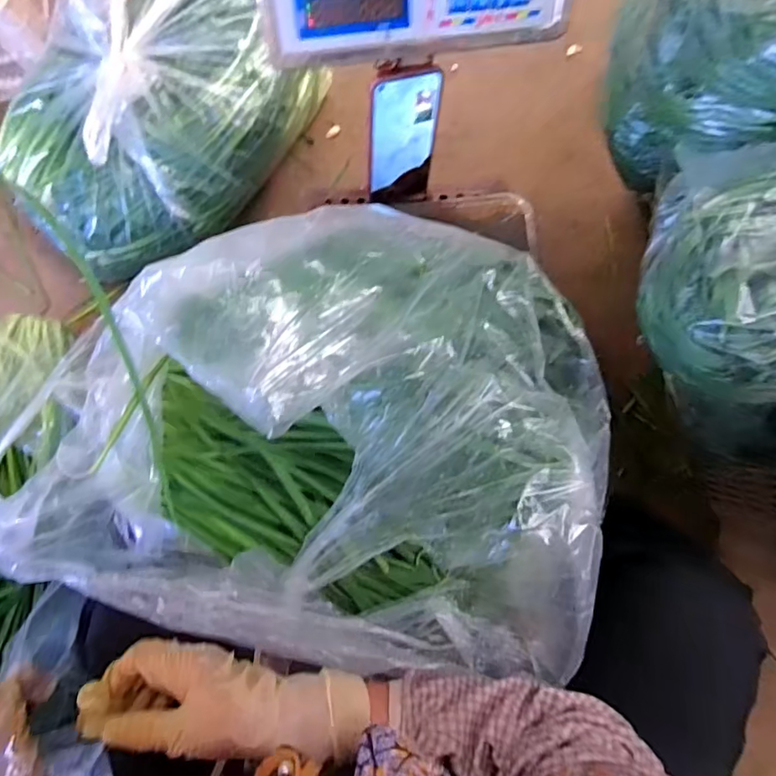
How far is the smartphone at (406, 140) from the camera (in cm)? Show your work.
Edges: (409, 64), (399, 202)
Actual size parallel to the image plane ~ 15.3 cm
Size in pixels = sqrt((409 - 399)**2 + (202 - 64)**2) = 138 px
Focal length ~ 540 px
Distance from the camera = focal length * actual size / size in pixels = 540 * 15.3 / 138 = 59.9 cm
